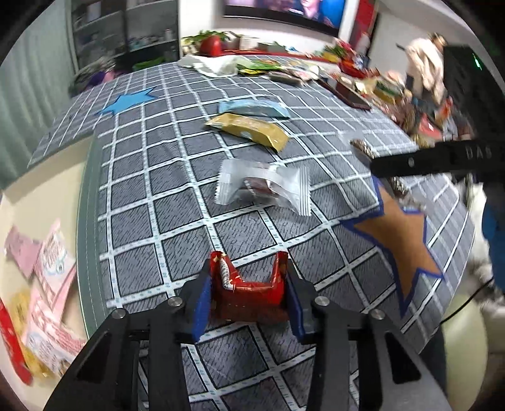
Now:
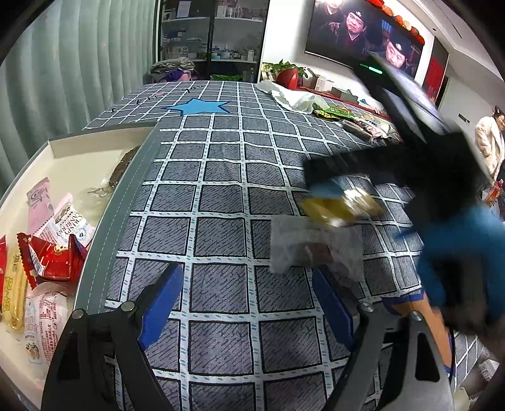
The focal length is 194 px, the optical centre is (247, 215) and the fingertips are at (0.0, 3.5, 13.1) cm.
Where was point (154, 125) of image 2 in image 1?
[92, 133]
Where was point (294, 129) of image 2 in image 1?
[221, 93]
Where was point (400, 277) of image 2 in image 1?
[354, 199]
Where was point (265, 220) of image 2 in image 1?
[211, 182]
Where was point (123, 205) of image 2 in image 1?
[90, 216]
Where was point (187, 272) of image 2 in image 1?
[159, 249]
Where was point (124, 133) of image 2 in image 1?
[67, 153]
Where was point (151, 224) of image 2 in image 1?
[116, 221]
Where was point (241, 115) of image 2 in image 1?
[169, 96]
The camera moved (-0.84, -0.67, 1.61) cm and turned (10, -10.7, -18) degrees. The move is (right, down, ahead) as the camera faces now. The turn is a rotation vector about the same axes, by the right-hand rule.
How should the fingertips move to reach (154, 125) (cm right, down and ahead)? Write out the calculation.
In image 1: (92, 133)
Lens distortion: too large to triangulate
Depth ~ 18.1 cm
Right of the camera ~ -10.4 cm
Down from the camera ~ -10.1 cm
From the fingertips = (right, down, depth) - fingertips = (-10.4, -10.1, 18.1) - (0.0, 3.5, 13.1) = (-10.4, -13.6, 5.0) cm
If I closed now, would that point be between the fingertips? no
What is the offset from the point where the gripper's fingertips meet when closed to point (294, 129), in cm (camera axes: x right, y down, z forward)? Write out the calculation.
In image 1: (221, 93)
Lens distortion: too large to triangulate
Depth ~ 26.5 cm
Right of the camera ~ 7.0 cm
Down from the camera ~ -12.9 cm
From the fingertips = (right, down, depth) - fingertips = (7.0, -12.9, 26.5) - (0.0, 3.5, 13.1) = (7.0, -16.4, 13.4) cm
If I closed now, would that point be between the fingertips? no
